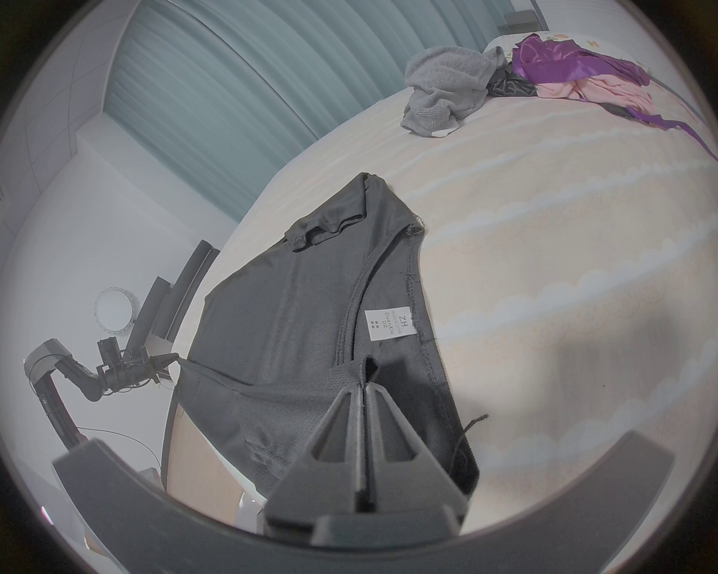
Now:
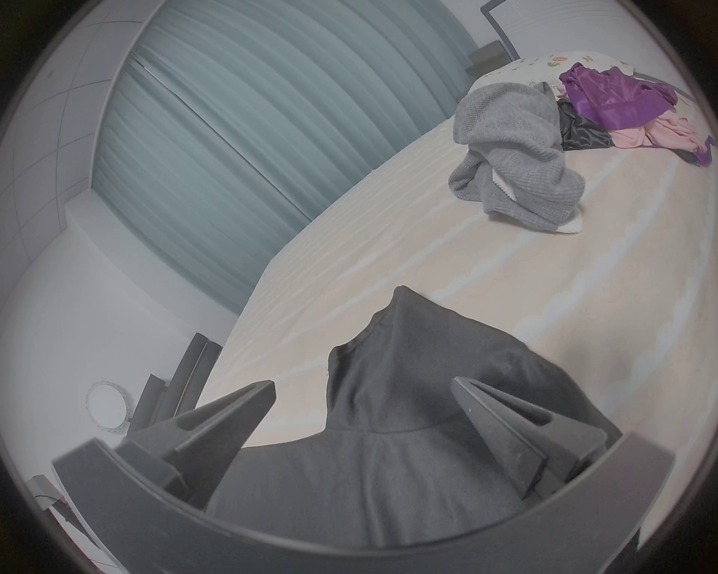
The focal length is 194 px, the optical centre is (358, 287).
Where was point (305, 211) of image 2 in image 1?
[314, 130]
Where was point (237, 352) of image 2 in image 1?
[241, 233]
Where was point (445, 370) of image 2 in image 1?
[343, 189]
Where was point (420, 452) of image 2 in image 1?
[319, 217]
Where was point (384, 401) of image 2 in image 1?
[316, 209]
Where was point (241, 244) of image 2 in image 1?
[250, 157]
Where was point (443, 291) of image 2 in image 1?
[364, 166]
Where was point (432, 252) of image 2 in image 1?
[372, 150]
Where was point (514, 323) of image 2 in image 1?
[383, 173]
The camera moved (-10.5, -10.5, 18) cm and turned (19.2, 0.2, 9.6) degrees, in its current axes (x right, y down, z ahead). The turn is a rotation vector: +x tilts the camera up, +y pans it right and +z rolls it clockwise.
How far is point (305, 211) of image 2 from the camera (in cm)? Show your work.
In image 1: (314, 130)
Lens distortion: too large to triangulate
Estimated depth ~ 134.0 cm
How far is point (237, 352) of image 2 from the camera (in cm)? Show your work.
In image 1: (241, 233)
Lens distortion: too large to triangulate
Estimated depth ~ 54.7 cm
